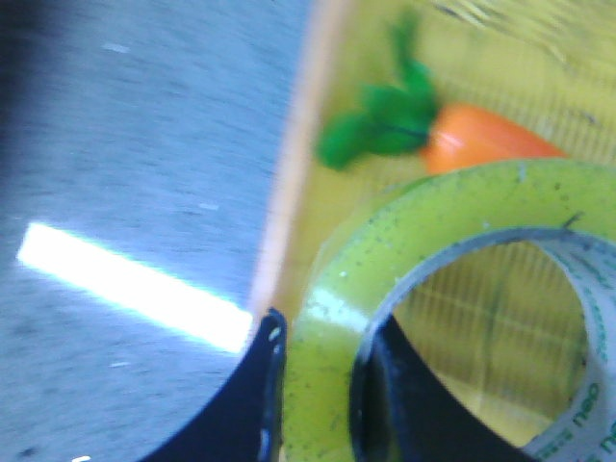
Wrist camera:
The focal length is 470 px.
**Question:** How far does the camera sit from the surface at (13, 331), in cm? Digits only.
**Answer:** 25.9

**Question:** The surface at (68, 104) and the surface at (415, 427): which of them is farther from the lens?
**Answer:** surface at (68, 104)

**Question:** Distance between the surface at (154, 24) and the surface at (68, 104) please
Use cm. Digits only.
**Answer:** 6.5

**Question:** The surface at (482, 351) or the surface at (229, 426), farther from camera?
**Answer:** surface at (482, 351)

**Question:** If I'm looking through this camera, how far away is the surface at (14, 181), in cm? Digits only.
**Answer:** 26.2

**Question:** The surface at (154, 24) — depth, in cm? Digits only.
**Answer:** 26.4

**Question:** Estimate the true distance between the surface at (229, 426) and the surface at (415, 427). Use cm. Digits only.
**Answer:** 2.7

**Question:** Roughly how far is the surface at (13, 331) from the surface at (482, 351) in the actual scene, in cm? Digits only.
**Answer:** 25.2

